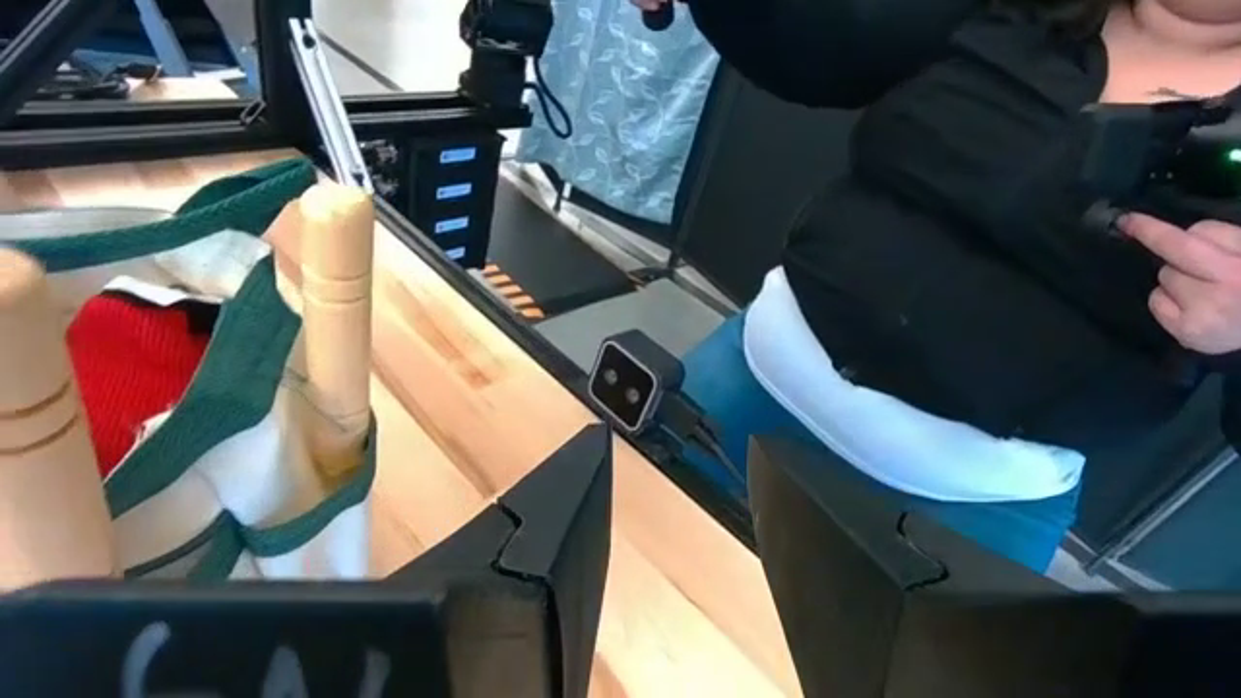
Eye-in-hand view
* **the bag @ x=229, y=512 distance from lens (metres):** 0.165
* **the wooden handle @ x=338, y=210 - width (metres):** 0.018
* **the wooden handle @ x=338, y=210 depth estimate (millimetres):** 154
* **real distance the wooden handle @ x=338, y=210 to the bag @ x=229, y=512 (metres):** 0.086
